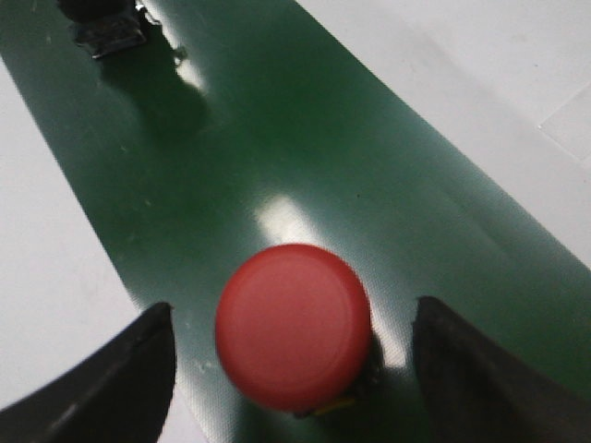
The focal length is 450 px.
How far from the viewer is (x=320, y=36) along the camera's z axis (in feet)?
0.746

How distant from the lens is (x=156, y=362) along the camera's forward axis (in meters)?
0.098

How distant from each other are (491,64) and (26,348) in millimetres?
327

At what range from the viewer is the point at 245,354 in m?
0.115

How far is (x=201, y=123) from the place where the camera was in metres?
0.222

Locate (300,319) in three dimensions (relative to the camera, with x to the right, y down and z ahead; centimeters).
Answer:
(0.2, 2.8, 11.6)

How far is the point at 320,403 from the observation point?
111 millimetres

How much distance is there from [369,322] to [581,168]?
19.4cm

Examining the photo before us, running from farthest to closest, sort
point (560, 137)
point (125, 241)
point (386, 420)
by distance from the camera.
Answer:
1. point (560, 137)
2. point (125, 241)
3. point (386, 420)

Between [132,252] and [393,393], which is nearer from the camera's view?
[393,393]

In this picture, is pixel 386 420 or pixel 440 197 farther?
pixel 440 197

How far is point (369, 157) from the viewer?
19.8 centimetres

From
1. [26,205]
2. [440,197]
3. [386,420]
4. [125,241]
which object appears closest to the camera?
[386,420]

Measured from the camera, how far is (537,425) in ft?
0.209

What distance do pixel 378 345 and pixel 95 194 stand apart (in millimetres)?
147

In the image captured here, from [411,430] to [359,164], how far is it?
0.104 meters

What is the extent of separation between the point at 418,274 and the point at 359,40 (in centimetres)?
19.1

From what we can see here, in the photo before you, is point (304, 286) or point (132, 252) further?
point (132, 252)

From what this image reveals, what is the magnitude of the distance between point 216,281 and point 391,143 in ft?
0.313

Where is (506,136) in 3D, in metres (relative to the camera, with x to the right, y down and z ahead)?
(0.123, -0.043, 0.263)

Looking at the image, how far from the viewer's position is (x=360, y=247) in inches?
7.26

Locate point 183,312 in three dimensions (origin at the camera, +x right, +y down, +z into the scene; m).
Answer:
(-0.045, 0.042, 0.188)

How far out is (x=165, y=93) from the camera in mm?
233
